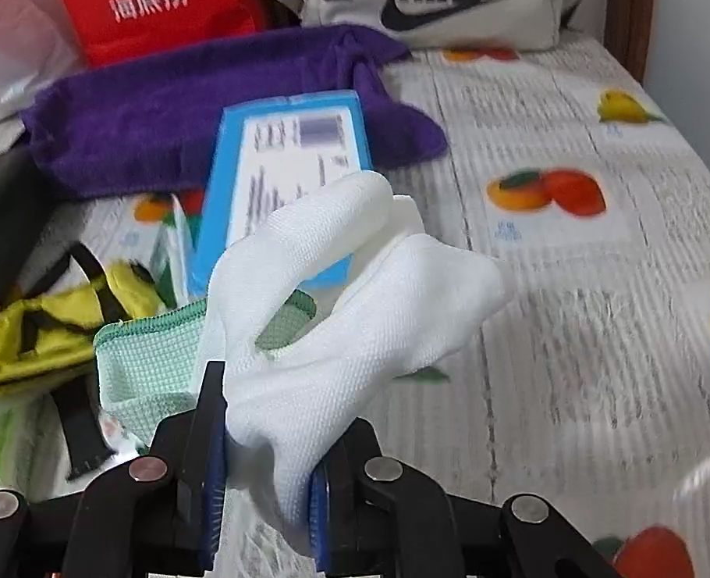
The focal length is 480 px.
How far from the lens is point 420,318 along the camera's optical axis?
0.100 meters

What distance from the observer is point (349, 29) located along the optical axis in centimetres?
42.4

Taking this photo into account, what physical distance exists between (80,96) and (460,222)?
43.1 cm

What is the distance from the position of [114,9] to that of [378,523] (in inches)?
22.48

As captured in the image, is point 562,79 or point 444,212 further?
point 562,79

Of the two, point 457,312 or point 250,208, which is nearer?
point 457,312

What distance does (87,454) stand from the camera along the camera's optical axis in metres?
0.198

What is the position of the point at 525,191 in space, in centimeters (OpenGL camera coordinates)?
(11.6, 6.2, -30.5)

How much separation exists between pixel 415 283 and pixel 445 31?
1.434ft

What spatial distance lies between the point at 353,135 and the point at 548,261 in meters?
0.133

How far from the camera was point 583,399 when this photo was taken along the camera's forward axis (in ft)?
0.680

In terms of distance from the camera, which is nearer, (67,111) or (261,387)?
(261,387)

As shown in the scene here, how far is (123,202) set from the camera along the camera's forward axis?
1.074 ft

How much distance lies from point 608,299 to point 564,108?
0.700ft

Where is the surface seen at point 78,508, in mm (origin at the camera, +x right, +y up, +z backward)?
(-42, -37, -62)

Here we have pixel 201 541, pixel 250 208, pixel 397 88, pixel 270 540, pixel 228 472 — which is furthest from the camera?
pixel 397 88

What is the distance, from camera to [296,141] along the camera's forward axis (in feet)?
0.838

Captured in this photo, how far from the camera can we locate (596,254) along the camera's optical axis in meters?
0.265

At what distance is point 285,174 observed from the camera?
0.237 metres

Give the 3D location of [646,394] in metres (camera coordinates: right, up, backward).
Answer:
(0.148, -0.054, -0.205)

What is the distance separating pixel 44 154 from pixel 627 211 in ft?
1.607

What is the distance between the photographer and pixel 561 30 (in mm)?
511

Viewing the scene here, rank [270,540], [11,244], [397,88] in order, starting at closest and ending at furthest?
[270,540]
[11,244]
[397,88]
